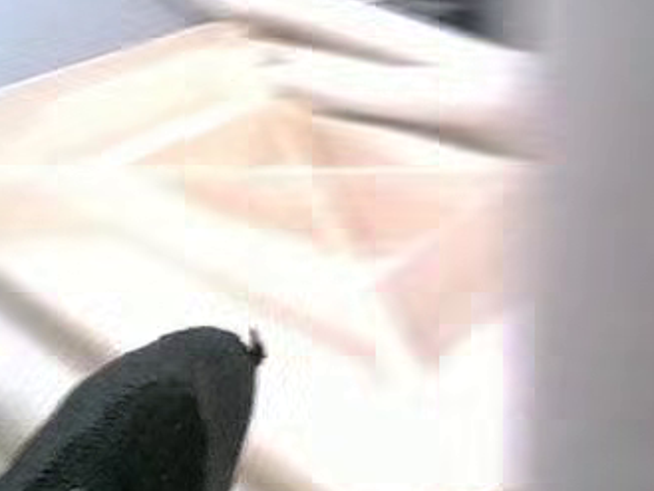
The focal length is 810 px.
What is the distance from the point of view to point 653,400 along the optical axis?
0.059 metres

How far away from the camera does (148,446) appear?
0.078 metres

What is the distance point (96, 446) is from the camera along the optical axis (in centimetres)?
7.5

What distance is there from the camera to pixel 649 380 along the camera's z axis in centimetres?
5.9

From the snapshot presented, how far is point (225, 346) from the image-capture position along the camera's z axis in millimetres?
95

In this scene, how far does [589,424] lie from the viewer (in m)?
0.061

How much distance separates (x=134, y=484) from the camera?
0.248 feet

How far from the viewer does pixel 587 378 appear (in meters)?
0.061
